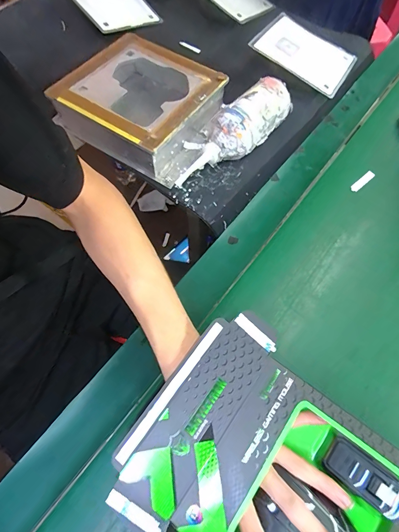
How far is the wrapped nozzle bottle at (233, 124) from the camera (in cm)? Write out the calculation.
Opposite edges: (174, 184), (290, 97)
Real span ≈ 22.6 cm
Span in the image = sqrt((290 - 174)^2 + (184 - 97)^2) = 145 px
Focal length ≈ 300 px
Distance = focal length * real span / span in the image = 300 * 22.6 / 145 = 46.8 cm
